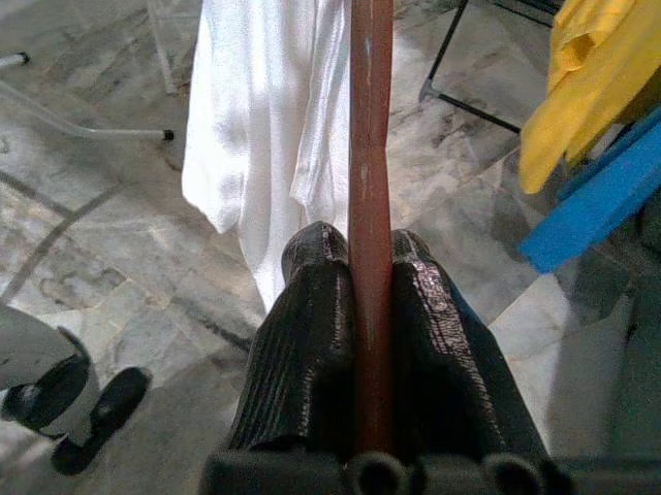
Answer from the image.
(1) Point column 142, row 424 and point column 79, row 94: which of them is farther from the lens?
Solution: Point column 79, row 94
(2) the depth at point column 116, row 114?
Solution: 1005 millimeters
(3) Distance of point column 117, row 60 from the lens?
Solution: 1090 millimeters
